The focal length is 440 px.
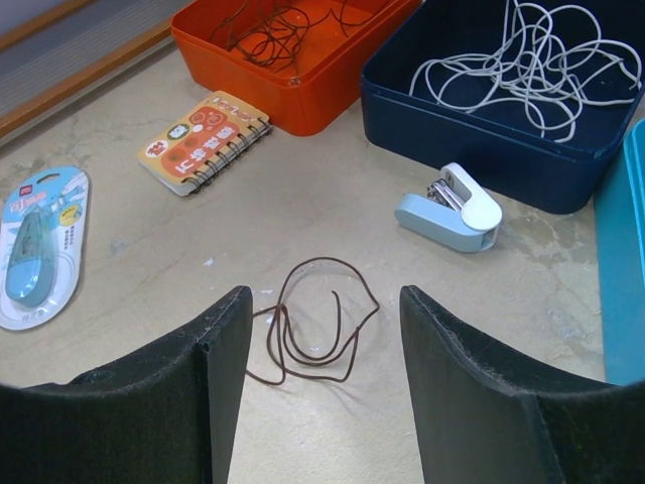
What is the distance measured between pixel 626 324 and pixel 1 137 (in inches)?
21.87

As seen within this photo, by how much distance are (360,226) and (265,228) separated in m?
0.07

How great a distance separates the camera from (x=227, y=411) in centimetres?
11.1

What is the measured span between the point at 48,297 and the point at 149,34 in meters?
0.31

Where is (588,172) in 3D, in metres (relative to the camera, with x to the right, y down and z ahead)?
(0.165, -0.043, 0.268)

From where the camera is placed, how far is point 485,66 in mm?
394

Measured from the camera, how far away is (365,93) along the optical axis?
33.1 centimetres

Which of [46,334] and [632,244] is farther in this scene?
[46,334]

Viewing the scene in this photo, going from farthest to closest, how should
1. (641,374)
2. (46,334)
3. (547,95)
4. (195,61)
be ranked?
(195,61), (547,95), (46,334), (641,374)

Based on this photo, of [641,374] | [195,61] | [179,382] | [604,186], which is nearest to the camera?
[179,382]

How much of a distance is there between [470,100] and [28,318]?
39.2 cm

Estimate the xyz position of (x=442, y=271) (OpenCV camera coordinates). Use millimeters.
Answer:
(81, 20, 295)

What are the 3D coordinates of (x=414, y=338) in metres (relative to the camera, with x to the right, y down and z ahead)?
(0.026, 0.027, 0.123)

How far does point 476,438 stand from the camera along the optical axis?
0.235ft

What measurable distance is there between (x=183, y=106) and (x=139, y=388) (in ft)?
1.40

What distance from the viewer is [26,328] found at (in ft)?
1.05

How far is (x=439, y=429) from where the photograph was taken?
0.309ft

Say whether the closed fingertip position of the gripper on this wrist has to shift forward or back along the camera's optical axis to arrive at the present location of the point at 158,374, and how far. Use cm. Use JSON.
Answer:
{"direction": "back", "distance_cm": 7.5}

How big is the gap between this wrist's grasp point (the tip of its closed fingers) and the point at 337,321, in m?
0.14

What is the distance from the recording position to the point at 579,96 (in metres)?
0.36

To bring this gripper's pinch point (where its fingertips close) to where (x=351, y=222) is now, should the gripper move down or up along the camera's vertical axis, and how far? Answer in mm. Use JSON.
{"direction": "up", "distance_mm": 32}

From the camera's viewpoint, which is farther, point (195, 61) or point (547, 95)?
point (195, 61)

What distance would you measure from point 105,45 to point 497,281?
50.8cm

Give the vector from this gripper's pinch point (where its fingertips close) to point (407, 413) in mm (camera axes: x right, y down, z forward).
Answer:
(48, 81, 99)

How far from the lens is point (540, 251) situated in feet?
0.95

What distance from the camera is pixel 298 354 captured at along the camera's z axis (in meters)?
0.28

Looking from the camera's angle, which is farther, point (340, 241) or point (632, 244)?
point (340, 241)
